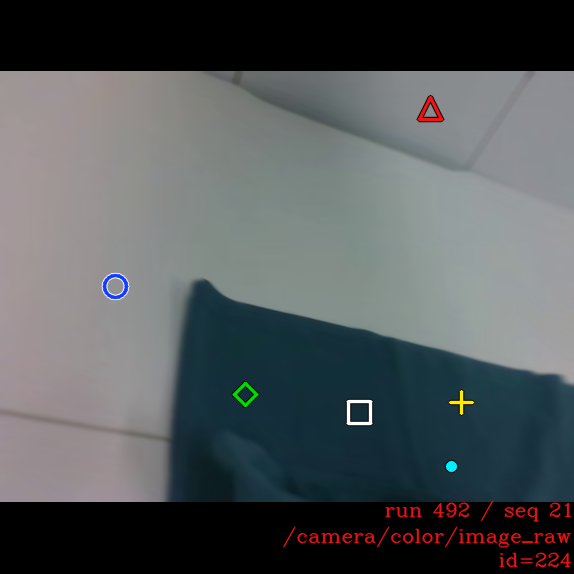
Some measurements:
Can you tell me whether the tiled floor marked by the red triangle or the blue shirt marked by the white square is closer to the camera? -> The blue shirt
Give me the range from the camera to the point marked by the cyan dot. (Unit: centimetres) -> 38.8 cm
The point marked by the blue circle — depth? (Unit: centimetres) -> 39.4 cm
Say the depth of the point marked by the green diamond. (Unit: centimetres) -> 36.3 cm
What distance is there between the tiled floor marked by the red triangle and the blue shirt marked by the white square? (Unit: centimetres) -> 55.5 cm
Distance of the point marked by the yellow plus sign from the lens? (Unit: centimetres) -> 44.0 cm
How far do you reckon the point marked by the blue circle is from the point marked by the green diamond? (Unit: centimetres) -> 12.4 cm
